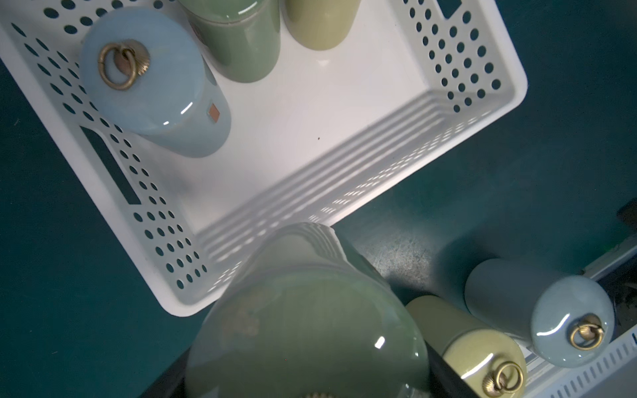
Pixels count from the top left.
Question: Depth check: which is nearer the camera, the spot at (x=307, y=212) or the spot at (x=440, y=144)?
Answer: spot at (x=440, y=144)

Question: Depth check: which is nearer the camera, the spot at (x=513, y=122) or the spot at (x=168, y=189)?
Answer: spot at (x=168, y=189)

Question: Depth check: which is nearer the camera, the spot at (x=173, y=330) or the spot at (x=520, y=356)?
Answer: spot at (x=520, y=356)

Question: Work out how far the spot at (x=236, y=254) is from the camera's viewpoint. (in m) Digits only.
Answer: 0.245

